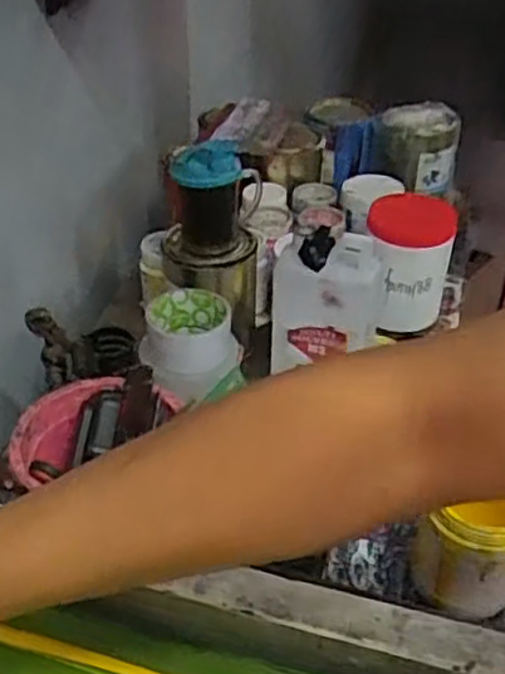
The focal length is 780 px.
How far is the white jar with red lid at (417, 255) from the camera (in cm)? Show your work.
Edges: (412, 192), (412, 334)
Real span ≈ 17.2 cm
Span in pixels = 334 − 192 = 142 px
Distance from the camera = focal length × real span / span in pixels = 780 × 17.2 / 142 = 94.5 cm
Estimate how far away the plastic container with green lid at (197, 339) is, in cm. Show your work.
Edges: (191, 288), (191, 405)
Real span ≈ 11.9 cm
Span in pixels = 405 − 288 = 117 px
Distance from the camera = focal length × real span / span in pixels = 780 × 11.9 / 117 = 79.3 cm
